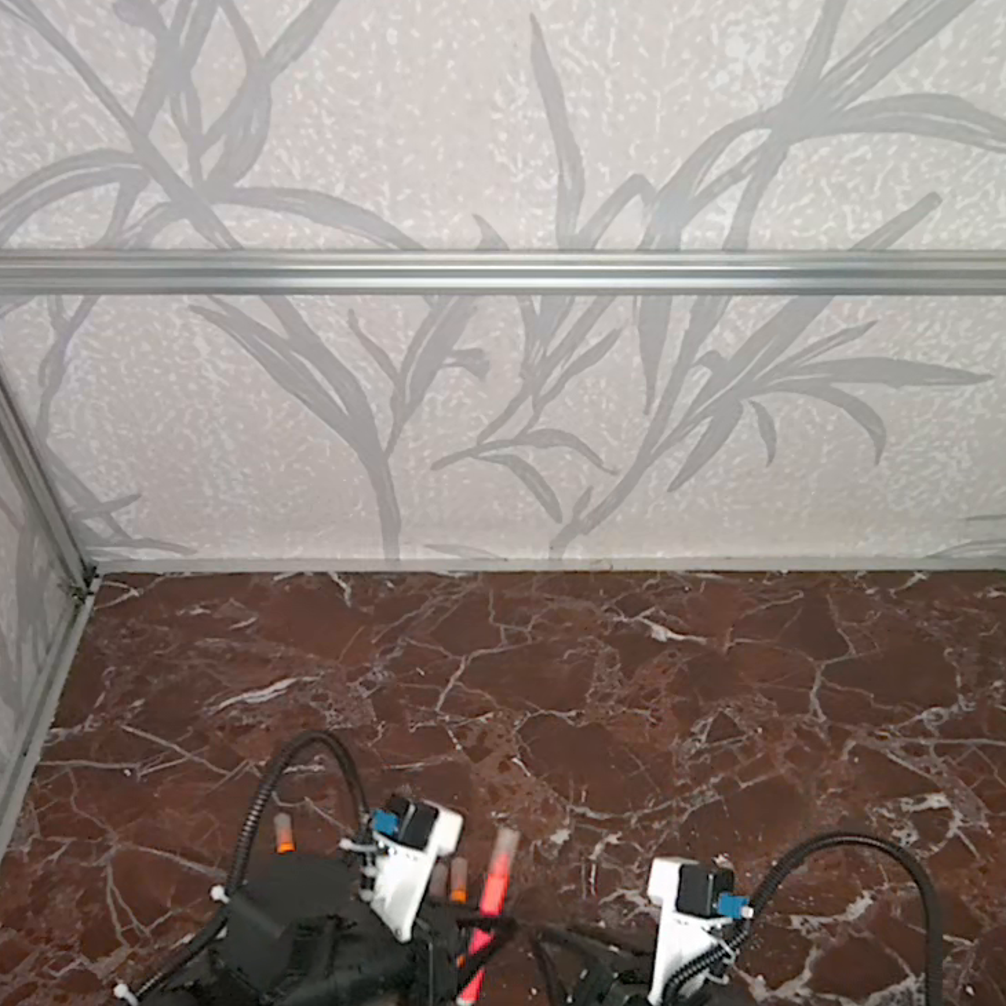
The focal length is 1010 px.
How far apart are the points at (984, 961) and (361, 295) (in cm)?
86.8
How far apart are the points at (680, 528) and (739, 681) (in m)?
0.222
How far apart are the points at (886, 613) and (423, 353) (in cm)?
61.2
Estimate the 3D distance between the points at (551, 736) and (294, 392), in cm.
46.3
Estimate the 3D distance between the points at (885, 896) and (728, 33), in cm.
77.2
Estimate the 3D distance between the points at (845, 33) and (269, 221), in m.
0.523
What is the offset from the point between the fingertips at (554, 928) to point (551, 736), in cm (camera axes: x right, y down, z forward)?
1.1, -11.0, 35.2
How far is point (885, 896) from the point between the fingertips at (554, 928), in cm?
40.1
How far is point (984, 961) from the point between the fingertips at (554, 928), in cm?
45.3
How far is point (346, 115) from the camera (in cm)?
87.8
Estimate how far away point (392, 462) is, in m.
1.166
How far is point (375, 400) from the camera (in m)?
1.103
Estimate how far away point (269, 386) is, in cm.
108.8
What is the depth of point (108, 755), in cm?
107.1
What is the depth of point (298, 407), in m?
1.107
